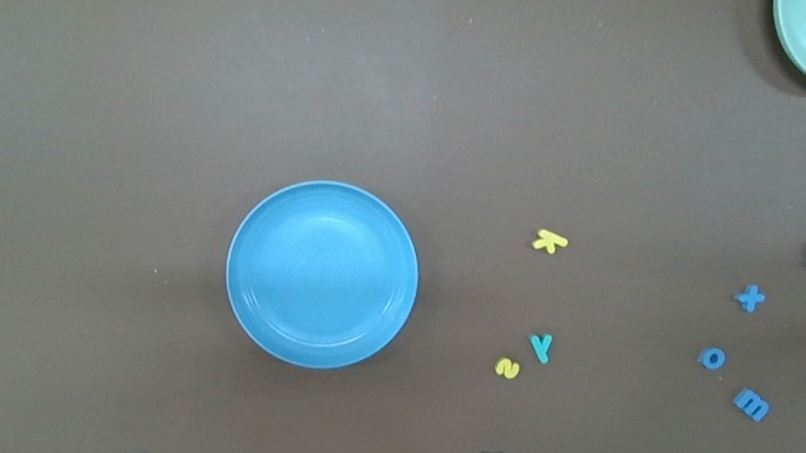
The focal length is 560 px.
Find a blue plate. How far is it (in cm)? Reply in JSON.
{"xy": [323, 260], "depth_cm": 59.4}
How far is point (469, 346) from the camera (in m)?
0.62
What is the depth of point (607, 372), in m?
0.63
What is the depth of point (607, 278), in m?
0.61
